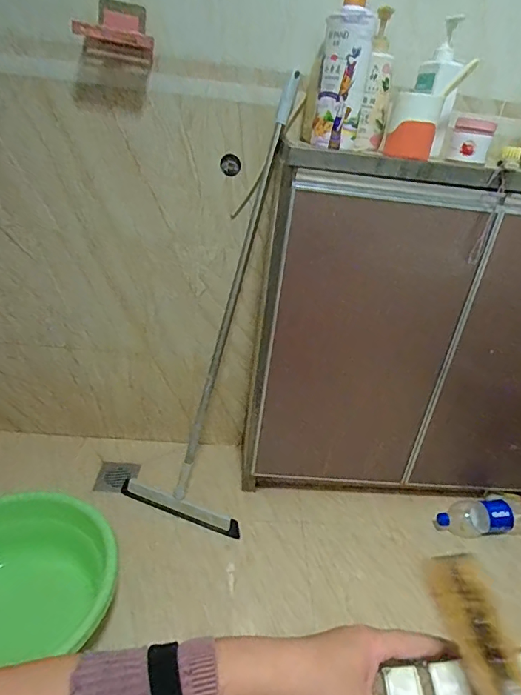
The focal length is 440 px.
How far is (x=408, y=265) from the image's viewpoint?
840 millimetres

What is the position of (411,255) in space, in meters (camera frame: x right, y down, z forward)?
(0.289, -0.175, 0.830)

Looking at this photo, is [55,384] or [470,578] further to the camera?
[55,384]

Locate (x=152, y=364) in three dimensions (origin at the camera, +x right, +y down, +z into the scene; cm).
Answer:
(-28.4, 4.3, 116.2)

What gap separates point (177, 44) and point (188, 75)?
2.06 inches

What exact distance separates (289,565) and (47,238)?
36.35 inches

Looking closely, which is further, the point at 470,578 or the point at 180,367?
the point at 180,367

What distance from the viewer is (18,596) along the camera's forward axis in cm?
86.8

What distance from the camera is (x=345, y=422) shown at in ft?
3.328

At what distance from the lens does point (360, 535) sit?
3.357 feet

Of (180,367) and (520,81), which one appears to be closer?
(520,81)

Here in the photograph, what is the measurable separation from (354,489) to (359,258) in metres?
0.615

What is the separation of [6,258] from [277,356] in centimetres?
63.3

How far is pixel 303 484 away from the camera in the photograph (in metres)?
1.109

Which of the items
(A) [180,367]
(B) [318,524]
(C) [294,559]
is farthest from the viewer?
(A) [180,367]

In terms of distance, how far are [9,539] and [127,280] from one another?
593 mm

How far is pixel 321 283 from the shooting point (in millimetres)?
849

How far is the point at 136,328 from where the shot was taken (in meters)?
1.133

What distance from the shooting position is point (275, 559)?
940mm

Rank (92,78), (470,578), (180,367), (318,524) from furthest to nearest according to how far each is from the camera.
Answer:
1. (180,367)
2. (318,524)
3. (92,78)
4. (470,578)

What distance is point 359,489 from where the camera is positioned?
3.700 ft

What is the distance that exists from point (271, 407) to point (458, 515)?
0.525 m

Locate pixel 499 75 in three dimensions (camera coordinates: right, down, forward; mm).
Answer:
(471, -535, 849)
